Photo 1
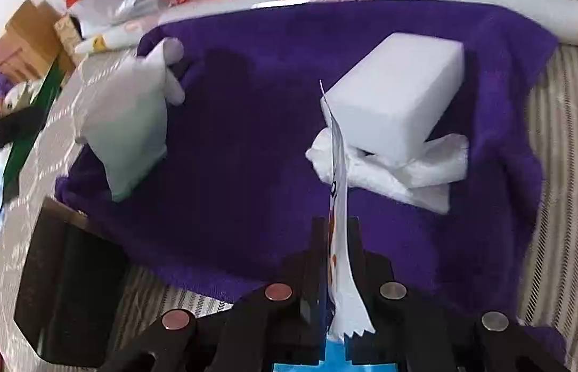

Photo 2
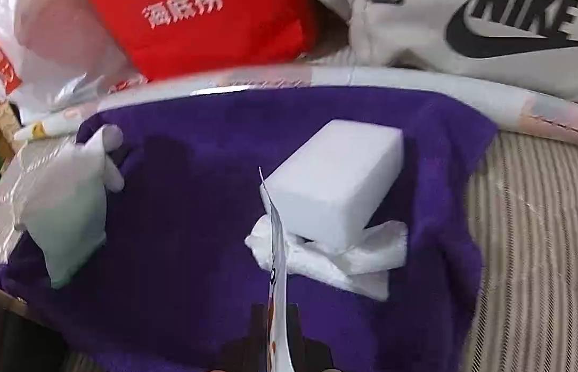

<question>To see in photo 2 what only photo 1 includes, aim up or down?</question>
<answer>Down.</answer>
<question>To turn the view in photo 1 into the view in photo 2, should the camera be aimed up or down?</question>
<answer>Up.</answer>
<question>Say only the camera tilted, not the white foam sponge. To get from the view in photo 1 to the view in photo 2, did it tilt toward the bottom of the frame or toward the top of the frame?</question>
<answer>Toward the top of the frame.</answer>
